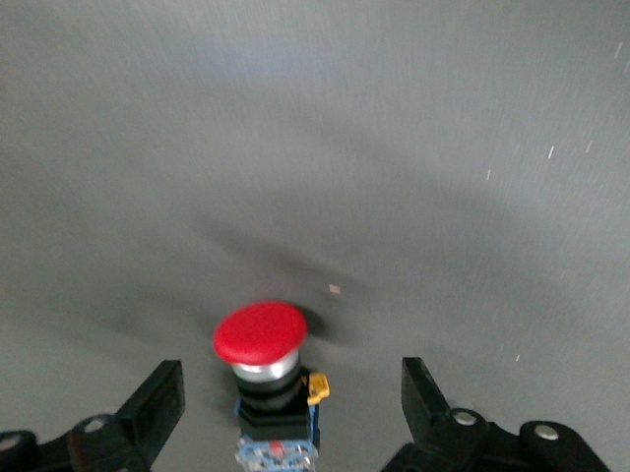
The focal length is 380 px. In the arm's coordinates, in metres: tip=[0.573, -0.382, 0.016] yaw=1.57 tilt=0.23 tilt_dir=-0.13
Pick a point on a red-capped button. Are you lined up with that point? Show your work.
Red-capped button: at (259, 333)
Where the gripper would land: (294, 382)
Error right in the image ≈ -0.014 m
Error up in the image ≈ 0.024 m
Image right, in the arm's axes = (cos(yaw), sin(yaw)) = (cos(1.57), sin(1.57)) = (0.001, 1.000)
Image up, in the arm's axes = (-sin(yaw), cos(yaw)) = (-1.000, 0.001)
Move = error right · image right + error up · image up = -0.014 · (0.001, 1.000) + 0.024 · (-1.000, 0.001) = (-0.024, -0.014) m
Target = tip + move = (0.573, -0.382) + (-0.024, -0.014) = (0.549, -0.396) m
Length of the move = √((-0.024)² + (-0.014)²) = 0.028 m
Lined up (within 0.02 m)? 0.028 ≥ 0.02, so no
